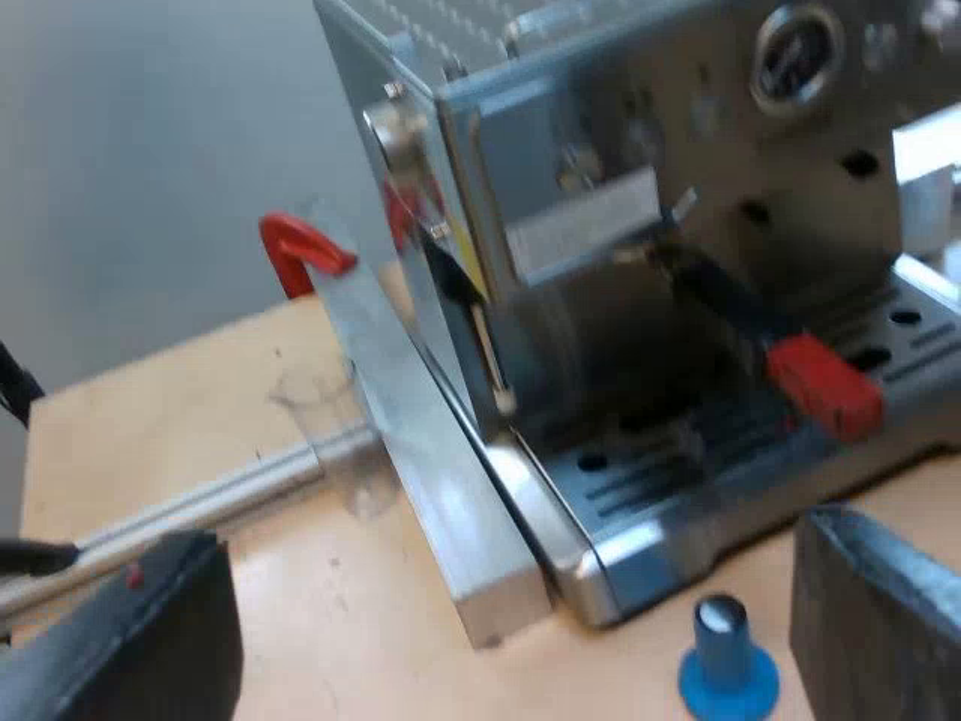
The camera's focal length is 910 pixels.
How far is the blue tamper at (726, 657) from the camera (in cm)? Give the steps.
Actual size ~ 4.4 cm
Edges: (683, 657), (771, 657)
Size in pixels = 771 - 683 = 88 px
Distance from the camera = focal length * actual size / size in pixels = 910 * 4.4 / 88 = 45.5 cm
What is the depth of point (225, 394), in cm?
77.5
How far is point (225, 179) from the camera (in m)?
1.06
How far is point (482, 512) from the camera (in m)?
0.54
